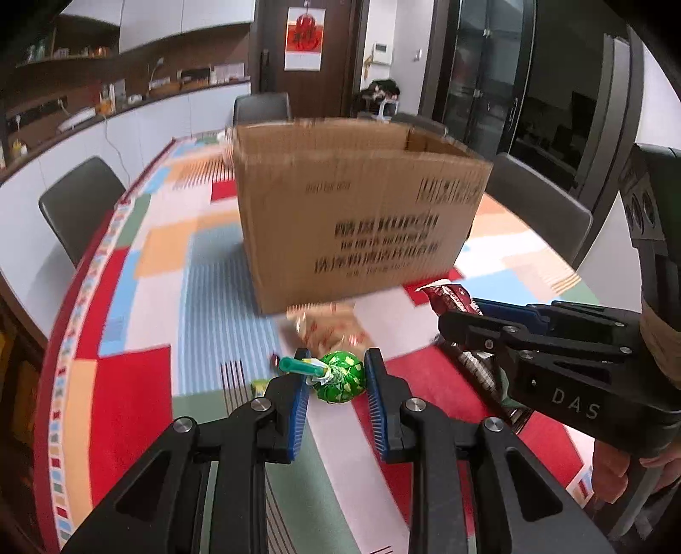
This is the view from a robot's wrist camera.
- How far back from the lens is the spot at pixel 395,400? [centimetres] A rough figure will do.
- 8 centimetres.
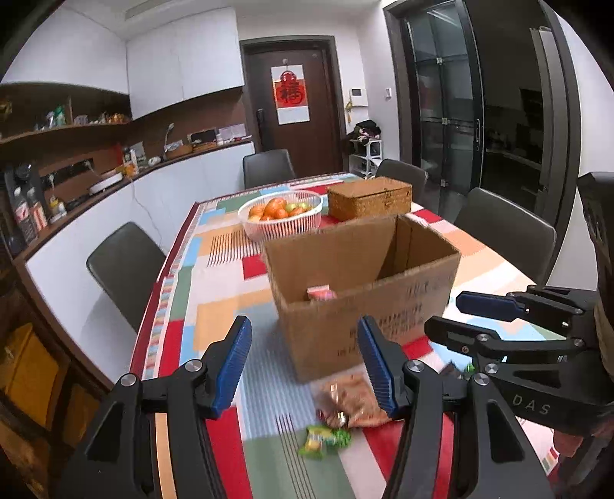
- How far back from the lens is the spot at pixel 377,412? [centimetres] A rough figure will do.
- 22 centimetres.
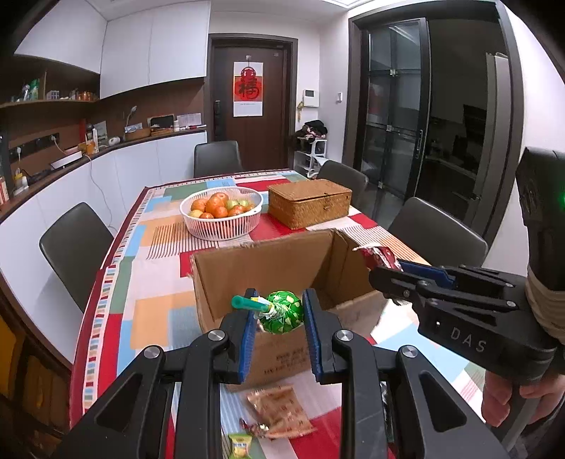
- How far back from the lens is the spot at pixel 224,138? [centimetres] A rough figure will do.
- 219 centimetres.
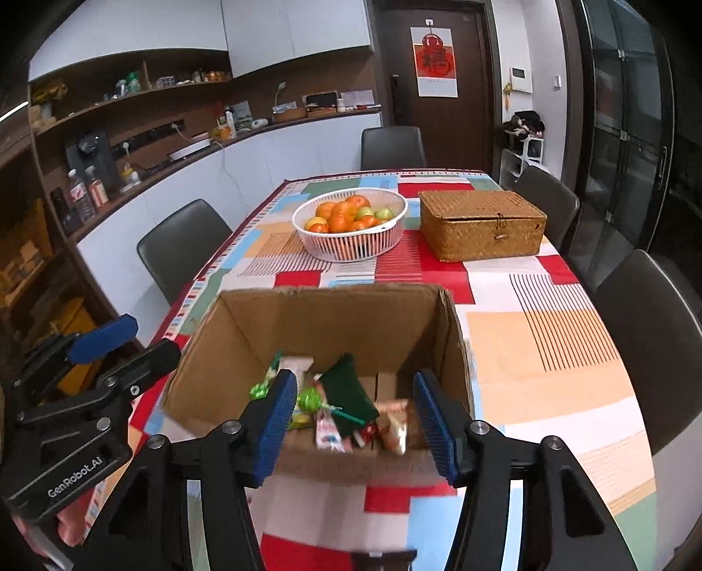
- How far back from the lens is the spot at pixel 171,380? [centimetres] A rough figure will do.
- 18 centimetres.
